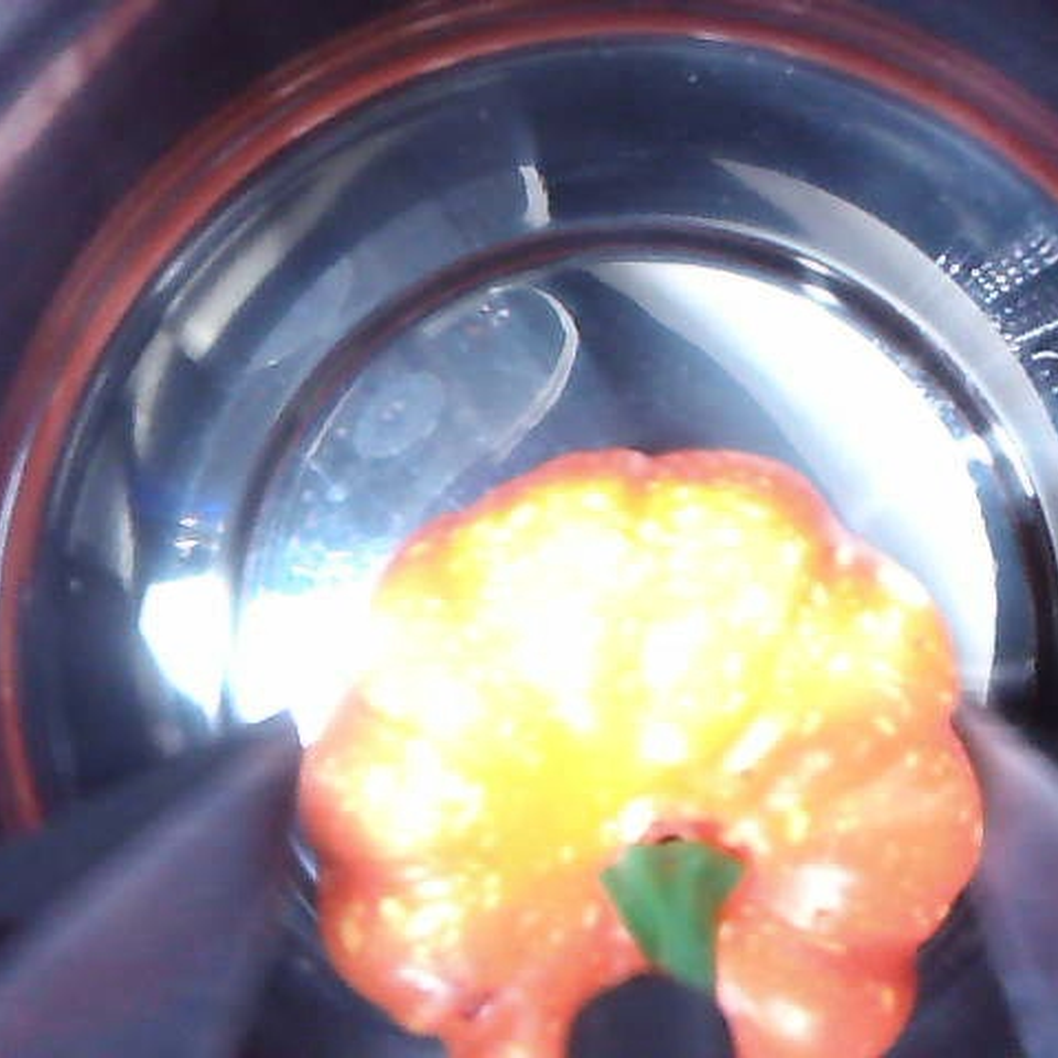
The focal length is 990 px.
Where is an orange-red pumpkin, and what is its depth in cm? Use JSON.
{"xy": [640, 640], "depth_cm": 10.0}
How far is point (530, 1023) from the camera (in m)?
0.081
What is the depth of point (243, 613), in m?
0.164
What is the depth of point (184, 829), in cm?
7.8
